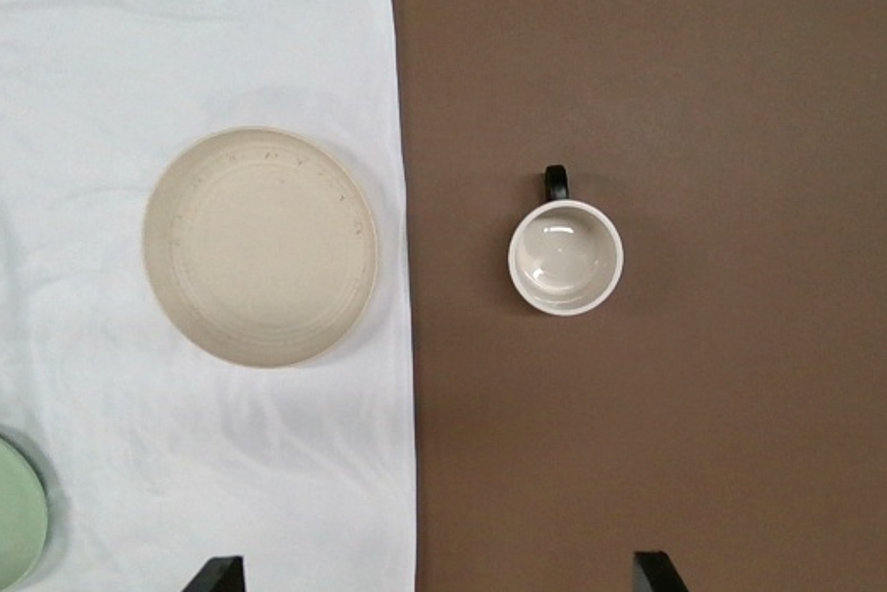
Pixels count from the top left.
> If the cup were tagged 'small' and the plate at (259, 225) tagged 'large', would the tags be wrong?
No.
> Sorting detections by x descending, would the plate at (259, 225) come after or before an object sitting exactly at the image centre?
After.
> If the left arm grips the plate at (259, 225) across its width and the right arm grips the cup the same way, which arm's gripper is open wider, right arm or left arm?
Left arm.
